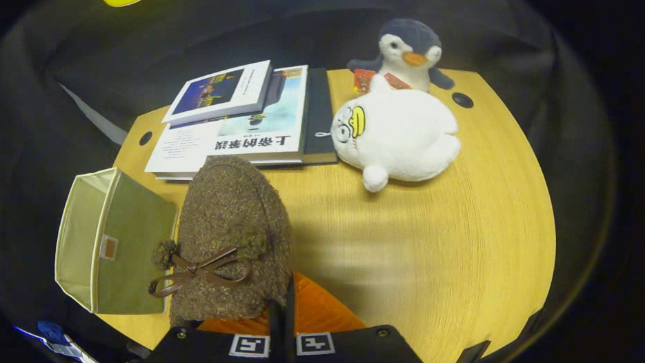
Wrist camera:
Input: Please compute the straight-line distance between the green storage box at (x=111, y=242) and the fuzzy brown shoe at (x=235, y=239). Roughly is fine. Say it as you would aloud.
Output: two hundred eighty-two millimetres
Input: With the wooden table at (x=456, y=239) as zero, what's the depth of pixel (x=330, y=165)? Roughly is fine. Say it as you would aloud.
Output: ninety-one millimetres
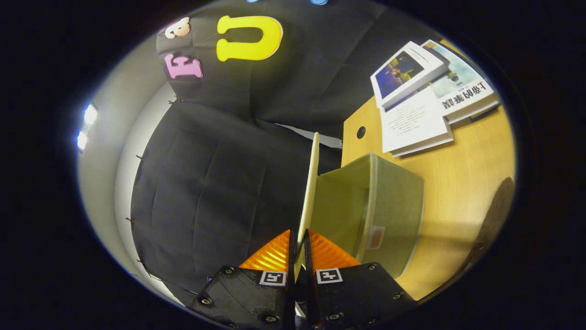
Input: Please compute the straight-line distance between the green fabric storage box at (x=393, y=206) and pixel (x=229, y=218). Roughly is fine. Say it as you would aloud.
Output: nine hundred eight millimetres
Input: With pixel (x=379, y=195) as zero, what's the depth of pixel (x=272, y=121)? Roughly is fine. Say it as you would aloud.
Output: eight hundred thirty-four millimetres
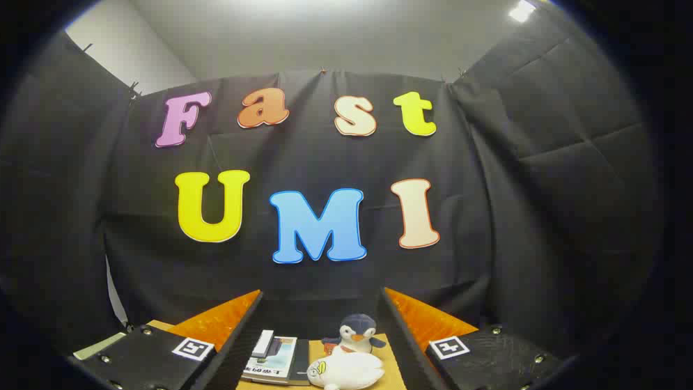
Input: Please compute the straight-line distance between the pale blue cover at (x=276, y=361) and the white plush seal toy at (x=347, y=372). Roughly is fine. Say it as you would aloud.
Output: two hundred ten millimetres
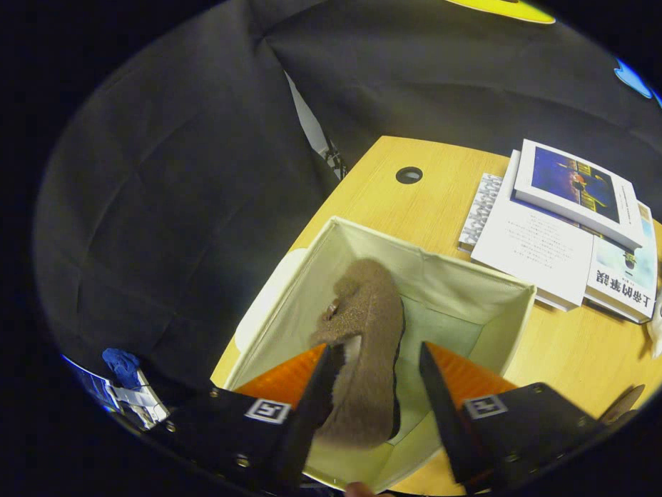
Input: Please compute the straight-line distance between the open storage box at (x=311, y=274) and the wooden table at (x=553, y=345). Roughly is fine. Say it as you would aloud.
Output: three hundred forty-three millimetres
